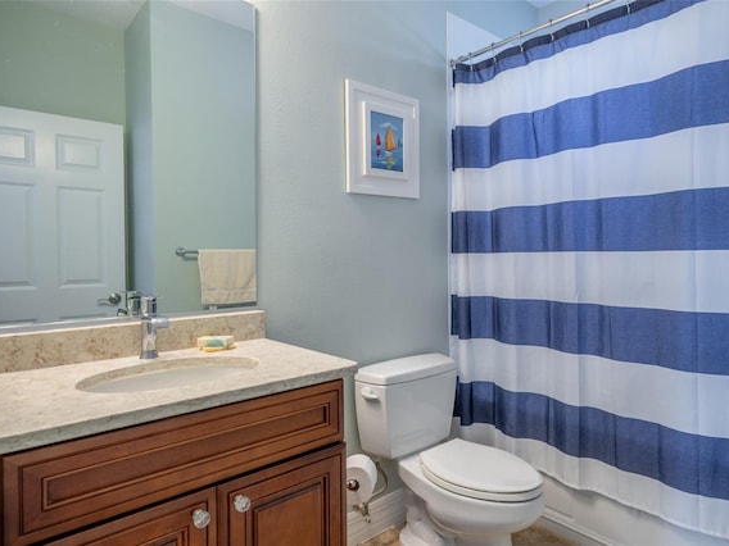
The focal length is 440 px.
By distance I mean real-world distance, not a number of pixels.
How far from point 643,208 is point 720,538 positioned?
1.10m

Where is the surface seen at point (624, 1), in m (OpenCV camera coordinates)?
(1.19, -1.24, 1.95)

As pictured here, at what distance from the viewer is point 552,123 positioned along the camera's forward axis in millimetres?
1732

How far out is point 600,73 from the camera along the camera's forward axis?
158cm

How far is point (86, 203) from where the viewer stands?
1239mm

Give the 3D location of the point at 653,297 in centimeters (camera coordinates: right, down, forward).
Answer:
(100, 9, 147)

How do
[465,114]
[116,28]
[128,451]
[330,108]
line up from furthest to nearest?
[465,114] → [330,108] → [116,28] → [128,451]

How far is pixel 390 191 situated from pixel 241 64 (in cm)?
75

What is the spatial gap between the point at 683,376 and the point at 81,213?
74.5 inches

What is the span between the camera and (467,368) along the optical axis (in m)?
2.06

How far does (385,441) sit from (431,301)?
70 cm

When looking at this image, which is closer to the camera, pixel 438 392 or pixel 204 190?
pixel 204 190

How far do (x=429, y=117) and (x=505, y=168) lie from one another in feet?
1.45

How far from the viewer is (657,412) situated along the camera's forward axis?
1.46 meters

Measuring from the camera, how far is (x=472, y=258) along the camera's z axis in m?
2.04

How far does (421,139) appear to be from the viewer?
202 cm

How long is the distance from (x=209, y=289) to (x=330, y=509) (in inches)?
30.4

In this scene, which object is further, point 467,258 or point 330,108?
point 467,258

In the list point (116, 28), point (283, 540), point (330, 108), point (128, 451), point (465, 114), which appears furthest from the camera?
point (465, 114)

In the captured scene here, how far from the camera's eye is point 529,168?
5.97ft

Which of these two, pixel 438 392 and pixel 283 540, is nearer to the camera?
pixel 283 540

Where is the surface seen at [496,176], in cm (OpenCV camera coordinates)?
(59, -43, 194)

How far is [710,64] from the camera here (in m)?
1.32
